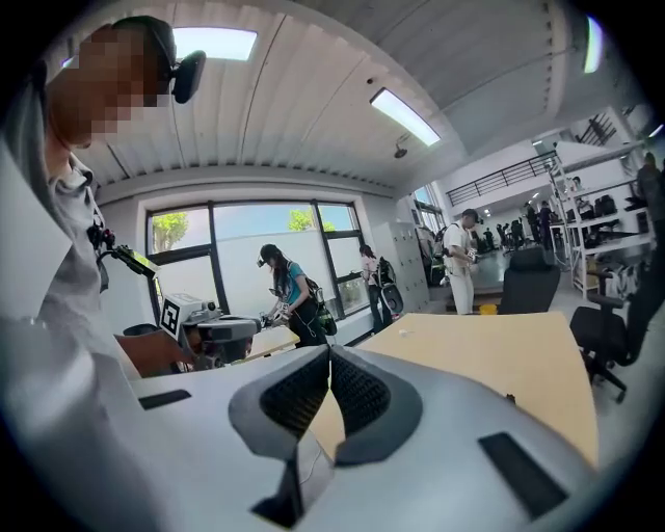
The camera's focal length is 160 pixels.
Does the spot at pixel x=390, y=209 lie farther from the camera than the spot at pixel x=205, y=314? Yep.
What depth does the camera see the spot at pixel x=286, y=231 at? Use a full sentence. From the viewpoint of this photo, the spot at pixel x=286, y=231 is 2.01 metres away.
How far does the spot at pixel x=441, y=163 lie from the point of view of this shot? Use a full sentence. Along the camera's viewing axis, the spot at pixel x=441, y=163 is 1.90 metres out.
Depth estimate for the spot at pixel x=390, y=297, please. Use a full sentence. Looking through the camera, the spot at pixel x=390, y=297 is about 2.05 metres away.
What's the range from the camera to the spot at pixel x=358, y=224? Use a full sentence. From the viewpoint of this photo, the spot at pixel x=358, y=224 is 2.55 metres away.
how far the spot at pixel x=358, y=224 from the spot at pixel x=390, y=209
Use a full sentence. The actual distance between the spot at pixel x=358, y=224 and the spot at pixel x=390, y=209 is close to 0.73 metres.
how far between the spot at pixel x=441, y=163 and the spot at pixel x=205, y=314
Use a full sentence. Measured point to point, the spot at pixel x=441, y=163 and the spot at pixel x=205, y=314 are 3.13 metres apart.
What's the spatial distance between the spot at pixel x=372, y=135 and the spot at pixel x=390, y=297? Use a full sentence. The vector from the spot at pixel x=372, y=135 to the spot at pixel x=390, y=297 has a length of 2.07 metres.
